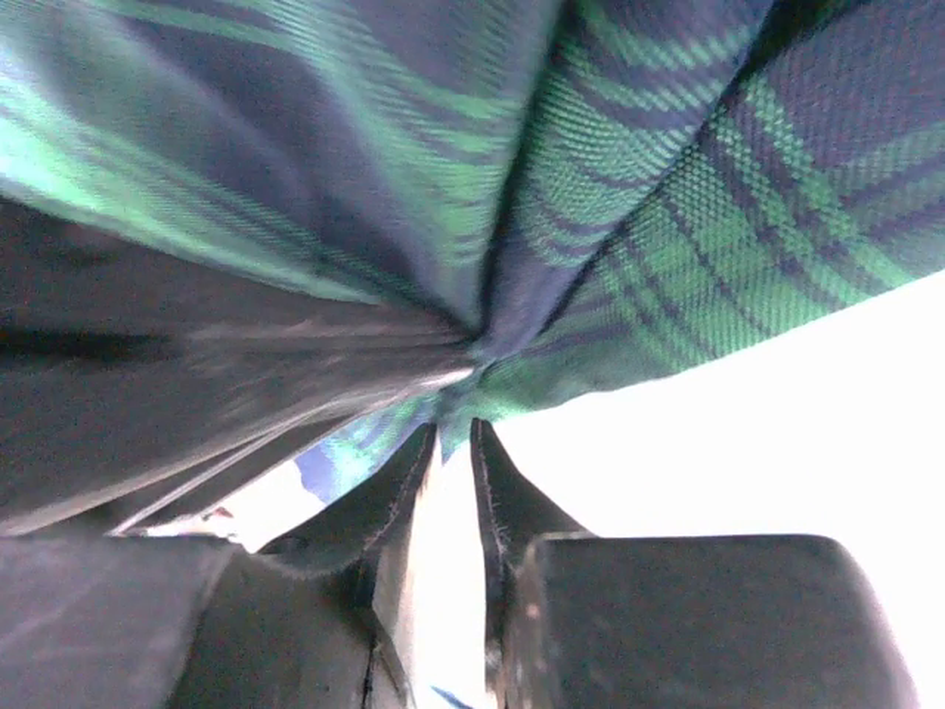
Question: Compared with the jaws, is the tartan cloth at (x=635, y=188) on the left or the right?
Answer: From what I can see, right.

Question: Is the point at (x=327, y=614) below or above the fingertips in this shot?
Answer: The point at (x=327, y=614) appears below the fingertips in the shot.

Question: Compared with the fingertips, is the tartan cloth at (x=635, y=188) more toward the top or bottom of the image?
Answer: The tartan cloth at (x=635, y=188) is nearer the top of the image than the fingertips.

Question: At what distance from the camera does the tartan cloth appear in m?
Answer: Roughly 0.081 m from the viewpoint.

